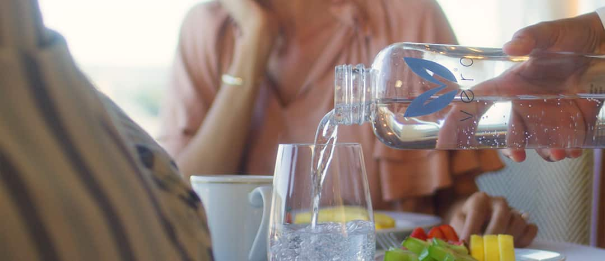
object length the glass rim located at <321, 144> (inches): 2
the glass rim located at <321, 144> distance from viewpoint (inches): 25
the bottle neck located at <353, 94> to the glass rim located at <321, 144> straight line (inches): 4
